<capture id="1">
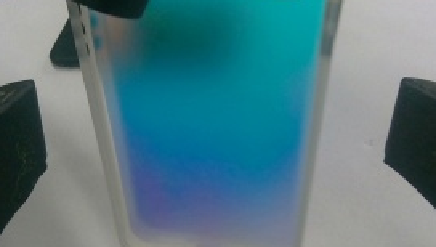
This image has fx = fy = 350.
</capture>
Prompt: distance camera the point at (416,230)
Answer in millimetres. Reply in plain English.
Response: The camera depth at the point at (416,230) is 187 millimeters.

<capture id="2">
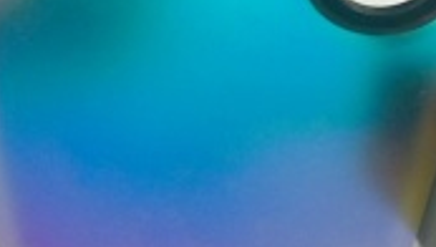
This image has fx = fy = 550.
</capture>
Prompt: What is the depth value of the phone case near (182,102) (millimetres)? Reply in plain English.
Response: Relative to the camera, the phone case near (182,102) sits at a depth of 72 millimeters.

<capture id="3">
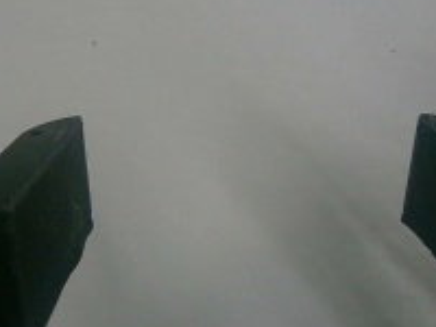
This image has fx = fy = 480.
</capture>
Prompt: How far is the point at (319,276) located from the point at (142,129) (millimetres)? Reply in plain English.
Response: From the point at (319,276) to the point at (142,129) it is 78 millimeters.

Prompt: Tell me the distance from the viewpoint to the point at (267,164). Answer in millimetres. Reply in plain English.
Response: From the lens, the point at (267,164) is about 154 millimeters away.

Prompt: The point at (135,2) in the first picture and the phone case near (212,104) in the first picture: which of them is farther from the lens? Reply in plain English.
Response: Of the point at (135,2) in the first picture and the phone case near (212,104) in the first picture, the one sitting further away is the phone case near (212,104) in the first picture.

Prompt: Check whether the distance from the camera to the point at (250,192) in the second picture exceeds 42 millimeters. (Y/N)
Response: Y

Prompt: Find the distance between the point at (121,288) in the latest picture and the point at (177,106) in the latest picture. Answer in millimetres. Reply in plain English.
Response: The real-world distance between the point at (121,288) in the latest picture and the point at (177,106) in the latest picture is approximately 65 millimeters.

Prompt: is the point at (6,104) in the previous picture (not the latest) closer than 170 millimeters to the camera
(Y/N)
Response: Y

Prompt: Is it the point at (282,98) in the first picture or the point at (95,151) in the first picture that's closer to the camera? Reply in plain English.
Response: Between the point at (282,98) in the first picture and the point at (95,151) in the first picture, the one that comes first in depth is the point at (282,98) in the first picture.

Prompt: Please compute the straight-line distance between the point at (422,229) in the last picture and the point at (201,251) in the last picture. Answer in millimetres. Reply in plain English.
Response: The distance of the point at (422,229) in the last picture from the point at (201,251) in the last picture is about 71 millimeters.

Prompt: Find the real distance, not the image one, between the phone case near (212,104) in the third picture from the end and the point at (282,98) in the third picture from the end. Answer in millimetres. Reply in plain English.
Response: Straight-line distance, the phone case near (212,104) in the third picture from the end to the point at (282,98) in the third picture from the end: 23 millimeters.

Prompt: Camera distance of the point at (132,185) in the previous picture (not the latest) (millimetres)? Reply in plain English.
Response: The camera is separated from the point at (132,185) in the previous picture (not the latest) by 78 millimeters.

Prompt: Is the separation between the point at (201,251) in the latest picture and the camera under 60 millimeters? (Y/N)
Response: N

